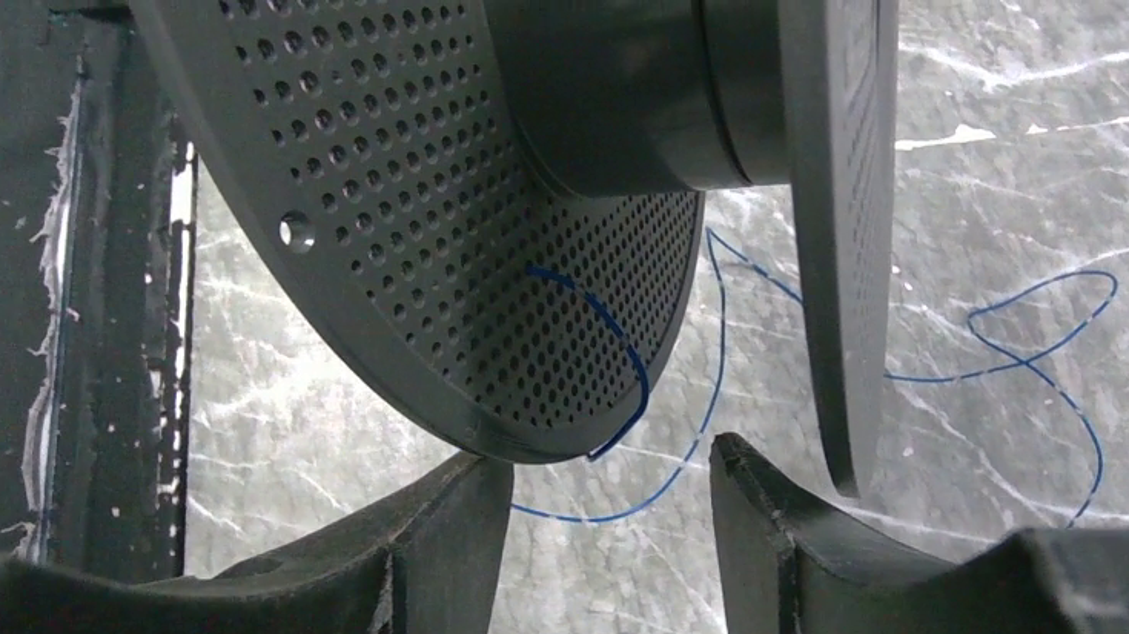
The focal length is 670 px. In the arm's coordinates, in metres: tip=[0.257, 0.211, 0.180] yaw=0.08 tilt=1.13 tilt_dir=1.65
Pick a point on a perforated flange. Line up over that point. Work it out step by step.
Perforated flange: at (338, 92)
Where the gripper would land: (629, 498)
Offset right in the image ~ -0.033 m
Offset up in the image ~ 0.036 m
Image right, in the arm's axes = (cos(yaw), sin(yaw)) = (cos(0.08), sin(0.08)) = (0.997, 0.080)
Image up, in the arm's axes = (-sin(yaw), cos(yaw)) = (-0.080, 0.997)
Move = offset right * image right + offset up * image up = -0.033 * (0.997, 0.080) + 0.036 * (-0.080, 0.997) = (-0.036, 0.033) m
New position = tip + move = (0.257, 0.211) + (-0.036, 0.033) = (0.221, 0.244) m
Distance to move = sqrt((-0.036)**2 + 0.033**2) = 0.049 m
Already lined up (within 0.02 m)? 0.049 >= 0.02, so no
